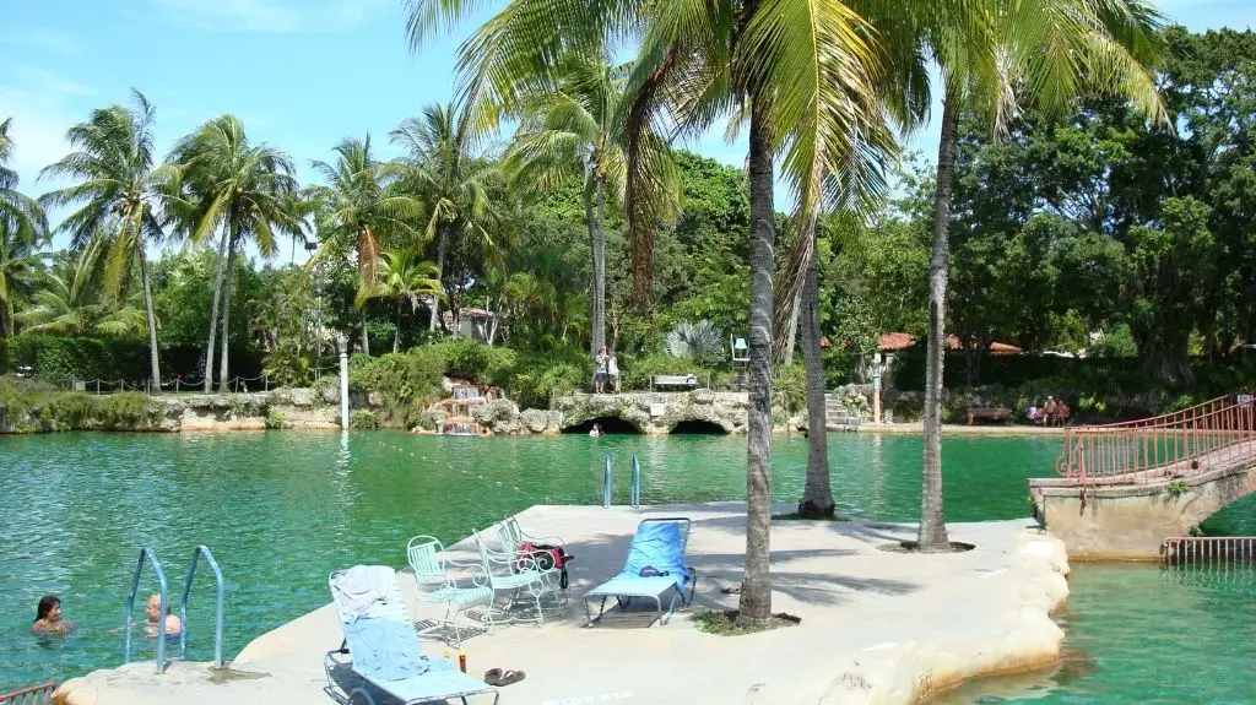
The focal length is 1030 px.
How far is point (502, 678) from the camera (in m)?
7.531
